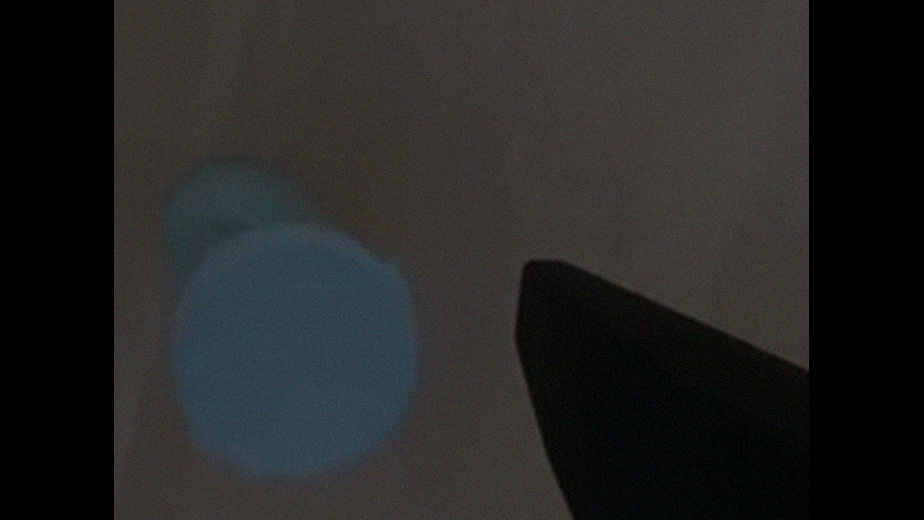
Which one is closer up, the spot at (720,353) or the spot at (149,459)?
The spot at (720,353) is in front.
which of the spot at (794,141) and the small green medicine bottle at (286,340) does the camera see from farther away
The spot at (794,141), by depth.
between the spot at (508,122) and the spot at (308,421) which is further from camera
That's the spot at (508,122).
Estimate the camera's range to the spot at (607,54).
Maybe 17.4 centimetres.
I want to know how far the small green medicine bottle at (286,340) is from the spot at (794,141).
About 11.7 centimetres apart.
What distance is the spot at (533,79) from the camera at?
17.1 centimetres or so.
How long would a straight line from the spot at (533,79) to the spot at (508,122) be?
0.8 centimetres or so.
